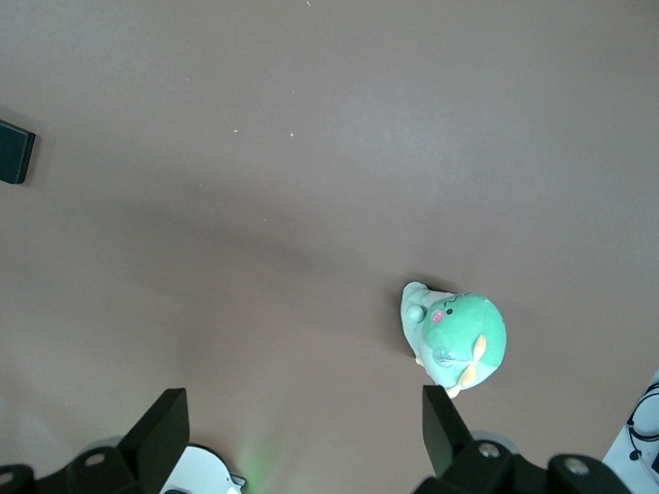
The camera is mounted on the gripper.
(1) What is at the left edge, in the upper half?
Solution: It is a dark, box-like object that is partly cut off by the frame.
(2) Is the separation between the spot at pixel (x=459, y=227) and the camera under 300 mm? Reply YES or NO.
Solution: NO
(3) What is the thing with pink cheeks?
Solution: A green plush toy
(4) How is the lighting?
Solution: Dim and soft, with faint shadows
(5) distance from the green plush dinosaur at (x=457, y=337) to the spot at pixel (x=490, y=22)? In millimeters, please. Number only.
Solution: 428
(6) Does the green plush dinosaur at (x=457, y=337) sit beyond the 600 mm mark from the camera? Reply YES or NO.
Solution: NO
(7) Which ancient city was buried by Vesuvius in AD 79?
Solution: Pompeii
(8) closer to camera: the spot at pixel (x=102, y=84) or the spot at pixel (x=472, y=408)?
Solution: spot at pixel (x=102, y=84)
